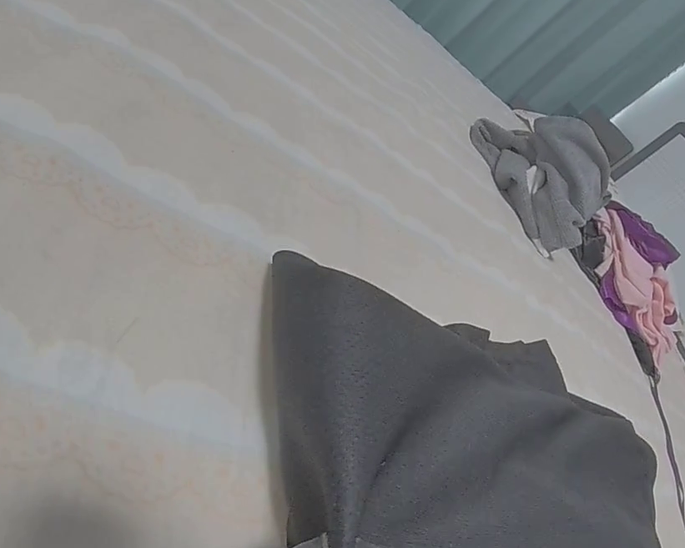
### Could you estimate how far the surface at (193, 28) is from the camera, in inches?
9.2 inches

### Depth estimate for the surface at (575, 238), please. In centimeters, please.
43.6 centimeters

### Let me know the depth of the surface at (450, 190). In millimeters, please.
352 millimeters

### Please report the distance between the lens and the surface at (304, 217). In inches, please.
7.6 inches

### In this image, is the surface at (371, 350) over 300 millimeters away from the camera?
No

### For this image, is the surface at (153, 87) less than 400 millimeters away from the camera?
Yes

